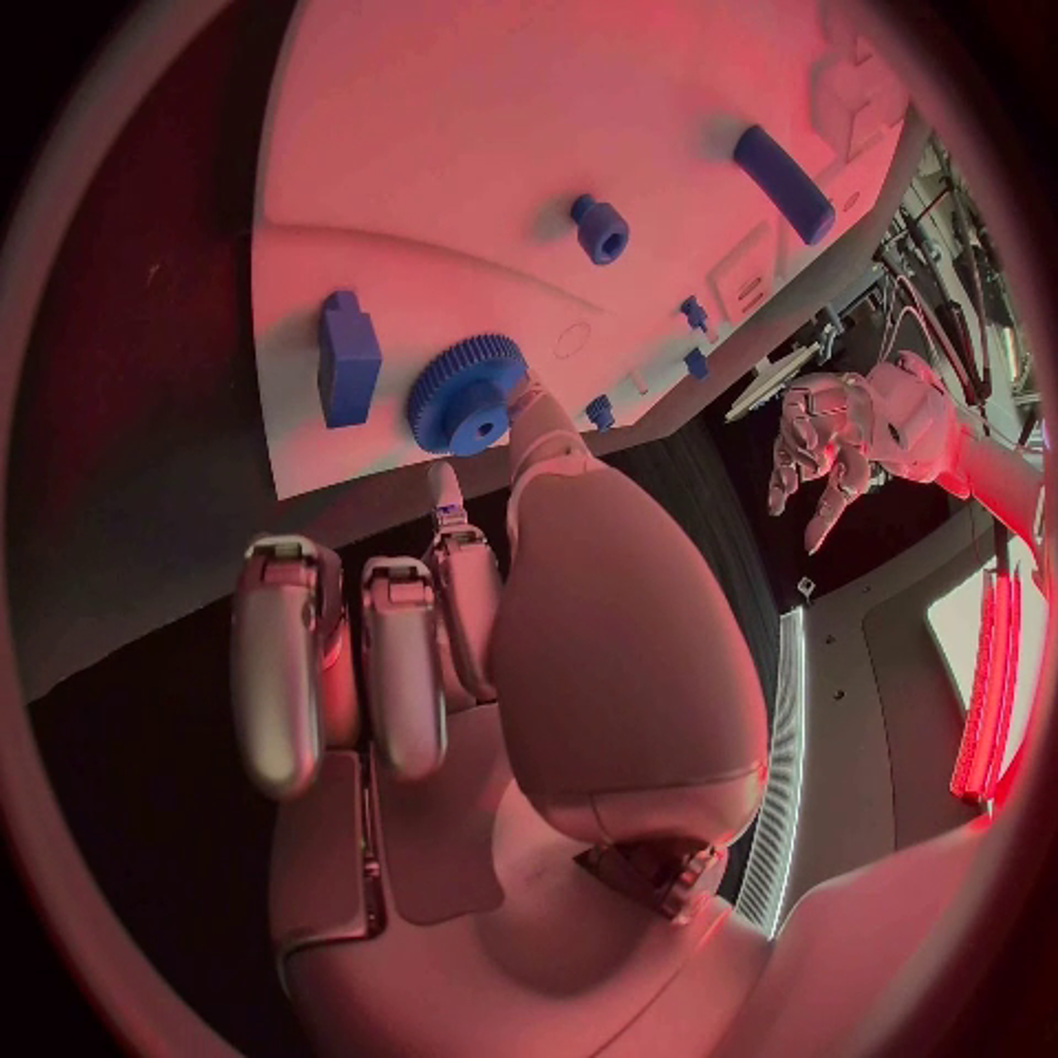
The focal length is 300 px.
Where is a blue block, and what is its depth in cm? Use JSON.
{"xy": [351, 358], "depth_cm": 6.2}
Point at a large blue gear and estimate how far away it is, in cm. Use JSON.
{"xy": [457, 406], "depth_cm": 12.2}
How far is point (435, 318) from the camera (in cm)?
9.4
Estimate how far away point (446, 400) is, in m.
0.120
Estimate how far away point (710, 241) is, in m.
0.116
